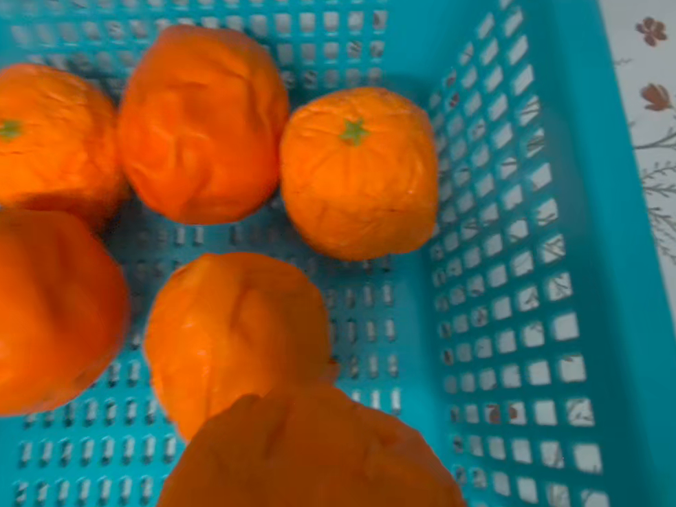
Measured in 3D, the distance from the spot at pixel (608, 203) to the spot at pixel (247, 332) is 0.107 m.
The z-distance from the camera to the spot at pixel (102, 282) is 0.168 m.
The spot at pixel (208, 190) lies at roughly 0.178 m from the camera.
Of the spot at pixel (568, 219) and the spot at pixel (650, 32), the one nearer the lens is the spot at pixel (568, 219).
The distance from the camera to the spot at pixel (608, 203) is 0.124 m.
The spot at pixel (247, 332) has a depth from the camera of 0.145 m.
